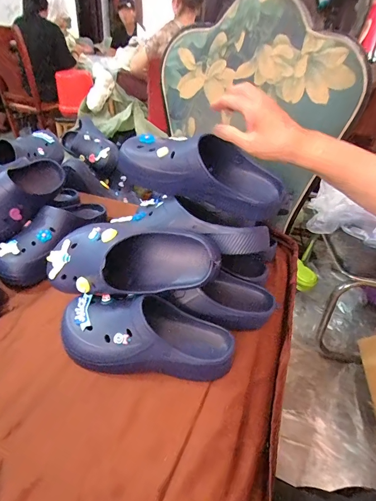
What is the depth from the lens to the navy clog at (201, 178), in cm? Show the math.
Edges: (122, 144), (284, 197)
Physical span parallel to the image plane ≈ 27.2 cm
Span in pixels = √((284 - 122)² + (197 - 144)²) = 170 px
Focal length ≈ 320 px
Depth = focal length × physical span / span in pixels = 320 × 27.2 / 170 = 51.2 cm
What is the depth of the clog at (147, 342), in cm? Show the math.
Edges: (61, 328), (234, 343)
Physical span parallel to the image plane ≈ 25.7 cm
Span in pixels = √((234 - 61)² + (343 - 328)²) = 174 px
Depth = focal length × physical span / span in pixels = 320 × 25.7 / 174 = 47.3 cm
